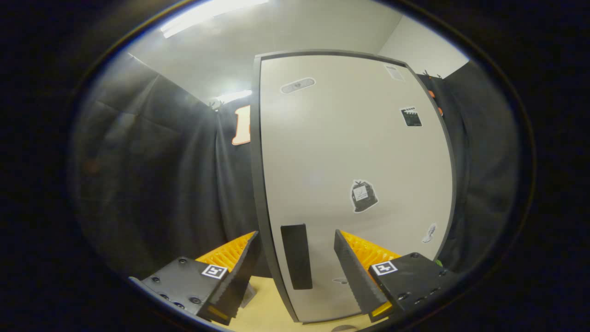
distant one of the spot at pixel <327, 89>, the spot at pixel <411, 196>: spot at pixel <327, 89>
estimated depth of the spot at pixel <276, 129> (inches): 7.7
the spot at pixel <376, 95> camera depth (inches): 7.7
less depth (the spot at pixel <402, 83> vs the spot at pixel <198, 124>): spot at pixel <402, 83>
the spot at pixel <368, 203> distance to camera (inches): 7.0
